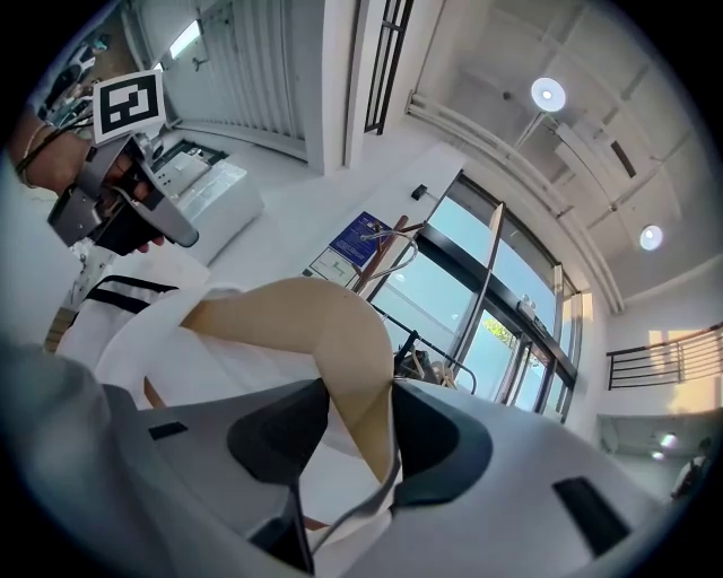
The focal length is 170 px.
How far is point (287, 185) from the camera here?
1.398 m

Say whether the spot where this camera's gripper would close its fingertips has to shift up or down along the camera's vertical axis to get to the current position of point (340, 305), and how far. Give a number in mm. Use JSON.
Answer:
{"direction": "up", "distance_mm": 45}

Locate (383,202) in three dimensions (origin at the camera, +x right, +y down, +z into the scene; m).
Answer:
(0.196, -0.817, 1.437)

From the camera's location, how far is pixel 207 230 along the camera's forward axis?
0.894 m

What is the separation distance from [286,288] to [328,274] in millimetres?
1073

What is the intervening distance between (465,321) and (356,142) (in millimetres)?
2070

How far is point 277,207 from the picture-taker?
1.305 m

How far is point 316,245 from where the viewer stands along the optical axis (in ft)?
3.995

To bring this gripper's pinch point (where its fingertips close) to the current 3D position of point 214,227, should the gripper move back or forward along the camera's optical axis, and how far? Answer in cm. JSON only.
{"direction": "forward", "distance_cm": 82.2}

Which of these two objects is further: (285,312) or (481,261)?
(481,261)

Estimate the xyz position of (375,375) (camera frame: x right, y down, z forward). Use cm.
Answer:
(0.8, 4.8, 9.4)

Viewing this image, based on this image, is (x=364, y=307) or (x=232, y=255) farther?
(x=232, y=255)

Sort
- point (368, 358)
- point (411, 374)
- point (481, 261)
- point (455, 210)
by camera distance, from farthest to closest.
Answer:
point (455, 210) → point (481, 261) → point (411, 374) → point (368, 358)

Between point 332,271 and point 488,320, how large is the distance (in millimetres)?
1782

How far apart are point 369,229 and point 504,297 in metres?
1.722

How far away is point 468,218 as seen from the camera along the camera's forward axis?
86.34 inches

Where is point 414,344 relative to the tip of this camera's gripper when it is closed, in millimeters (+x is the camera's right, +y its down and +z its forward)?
(341, 283, 937)

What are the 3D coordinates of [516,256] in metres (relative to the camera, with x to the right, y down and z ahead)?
(2.499, -0.578, 2.169)

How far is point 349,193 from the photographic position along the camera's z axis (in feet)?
4.746

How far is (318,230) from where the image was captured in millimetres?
1281

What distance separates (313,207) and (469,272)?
1.695 meters

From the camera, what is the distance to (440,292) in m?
1.681

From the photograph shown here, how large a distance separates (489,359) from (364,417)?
2129 millimetres

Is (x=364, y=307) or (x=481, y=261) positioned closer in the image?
(x=364, y=307)

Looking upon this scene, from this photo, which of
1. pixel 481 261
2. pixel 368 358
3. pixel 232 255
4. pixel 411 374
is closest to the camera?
pixel 368 358

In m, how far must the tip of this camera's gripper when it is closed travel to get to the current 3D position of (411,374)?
0.943

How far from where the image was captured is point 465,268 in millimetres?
1662
